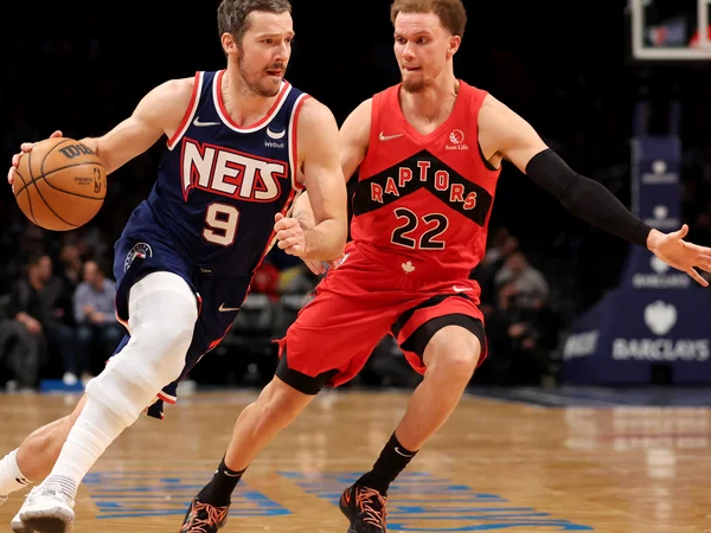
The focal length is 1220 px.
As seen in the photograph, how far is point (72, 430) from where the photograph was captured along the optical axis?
4.29 m

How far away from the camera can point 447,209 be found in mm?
5321

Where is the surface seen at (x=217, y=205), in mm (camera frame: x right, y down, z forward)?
(-541, -239, 4778)

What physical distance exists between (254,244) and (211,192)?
0.27 metres

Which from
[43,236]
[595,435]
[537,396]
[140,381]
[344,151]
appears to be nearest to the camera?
[140,381]

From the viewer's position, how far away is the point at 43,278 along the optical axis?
15773 mm

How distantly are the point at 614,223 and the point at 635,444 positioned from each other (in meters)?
4.30

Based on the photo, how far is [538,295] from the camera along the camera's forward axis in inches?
638

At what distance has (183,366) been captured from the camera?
14.8ft

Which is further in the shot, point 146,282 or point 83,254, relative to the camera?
point 83,254

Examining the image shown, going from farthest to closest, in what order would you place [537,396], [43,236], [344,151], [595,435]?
[43,236] → [537,396] → [595,435] → [344,151]

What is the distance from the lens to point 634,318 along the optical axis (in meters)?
15.4

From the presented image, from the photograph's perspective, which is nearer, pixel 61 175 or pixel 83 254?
pixel 61 175

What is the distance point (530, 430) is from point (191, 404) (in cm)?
459

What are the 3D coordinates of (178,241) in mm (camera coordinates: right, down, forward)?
(-693, -100, 4765)

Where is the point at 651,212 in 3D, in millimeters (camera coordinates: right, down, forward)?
(3665, -669, 15309)

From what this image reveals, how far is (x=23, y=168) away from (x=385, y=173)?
1561 mm

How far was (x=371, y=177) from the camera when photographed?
17.7ft

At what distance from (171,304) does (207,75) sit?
106 cm

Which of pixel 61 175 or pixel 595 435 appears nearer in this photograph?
pixel 61 175

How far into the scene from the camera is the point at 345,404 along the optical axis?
13316 millimetres

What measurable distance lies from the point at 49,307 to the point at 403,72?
11211mm

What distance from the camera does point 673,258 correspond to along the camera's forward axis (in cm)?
471
